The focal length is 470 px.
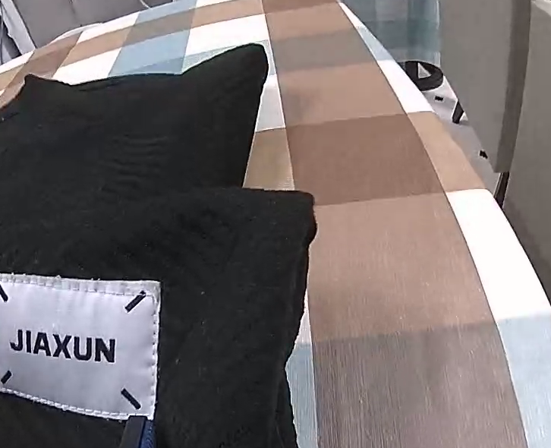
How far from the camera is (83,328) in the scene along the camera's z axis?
13.7cm

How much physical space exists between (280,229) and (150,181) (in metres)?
0.102

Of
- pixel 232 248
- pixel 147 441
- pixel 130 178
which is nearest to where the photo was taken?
pixel 147 441

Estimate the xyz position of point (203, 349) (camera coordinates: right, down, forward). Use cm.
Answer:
(-1.8, 3.1, 11.1)

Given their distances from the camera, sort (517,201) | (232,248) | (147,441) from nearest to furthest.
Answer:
(147,441), (232,248), (517,201)

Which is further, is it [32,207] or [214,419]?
[32,207]

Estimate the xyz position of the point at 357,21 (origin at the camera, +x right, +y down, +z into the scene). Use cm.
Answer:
(7.3, -17.0, 36.1)

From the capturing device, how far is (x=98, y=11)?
1.721 m

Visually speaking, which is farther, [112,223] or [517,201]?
[517,201]

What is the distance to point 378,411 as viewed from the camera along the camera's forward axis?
137 millimetres

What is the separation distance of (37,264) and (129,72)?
263 millimetres

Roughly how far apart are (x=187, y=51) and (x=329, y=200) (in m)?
0.228

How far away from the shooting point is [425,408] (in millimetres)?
135

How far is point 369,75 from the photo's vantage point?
0.949 ft

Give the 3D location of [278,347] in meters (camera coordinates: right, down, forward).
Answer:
(0.001, 0.029, 0.109)

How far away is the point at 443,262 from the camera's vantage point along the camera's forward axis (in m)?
0.176

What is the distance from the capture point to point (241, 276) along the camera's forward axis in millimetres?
124

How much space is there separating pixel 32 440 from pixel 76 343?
0.039 meters

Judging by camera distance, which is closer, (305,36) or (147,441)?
(147,441)

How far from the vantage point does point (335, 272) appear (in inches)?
7.09

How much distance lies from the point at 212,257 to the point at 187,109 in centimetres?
13.7

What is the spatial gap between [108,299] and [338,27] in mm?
307

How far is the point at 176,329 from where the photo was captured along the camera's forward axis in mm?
131
